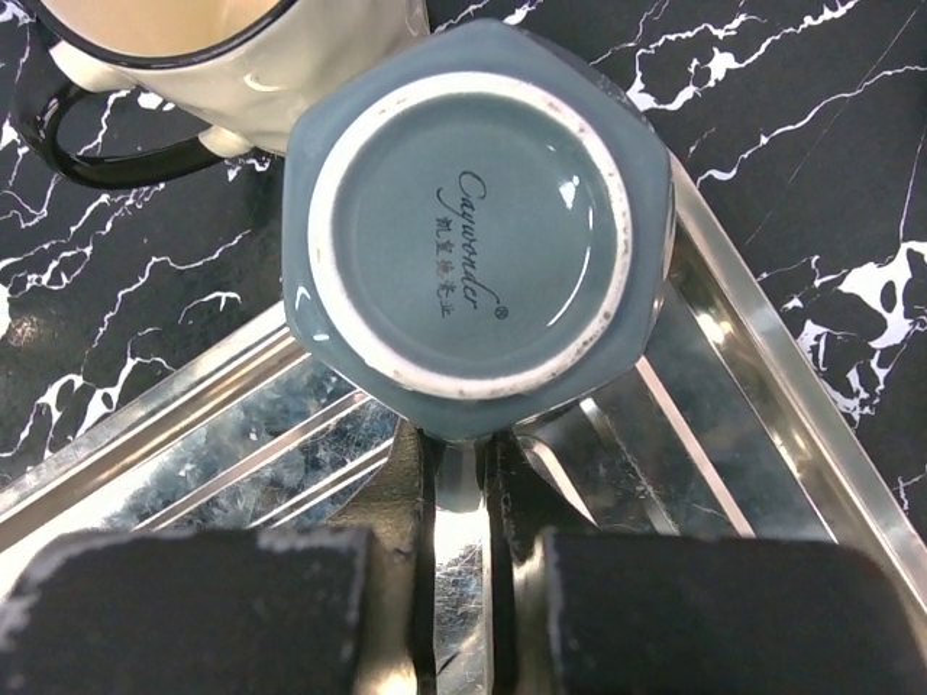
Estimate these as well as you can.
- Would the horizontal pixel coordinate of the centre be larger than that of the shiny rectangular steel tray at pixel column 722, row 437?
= no
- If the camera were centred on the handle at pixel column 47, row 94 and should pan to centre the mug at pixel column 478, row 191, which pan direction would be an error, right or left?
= left
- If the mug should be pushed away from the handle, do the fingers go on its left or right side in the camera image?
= left
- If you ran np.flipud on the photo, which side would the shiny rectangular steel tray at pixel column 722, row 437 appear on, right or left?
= right
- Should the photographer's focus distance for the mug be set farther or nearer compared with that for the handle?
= nearer
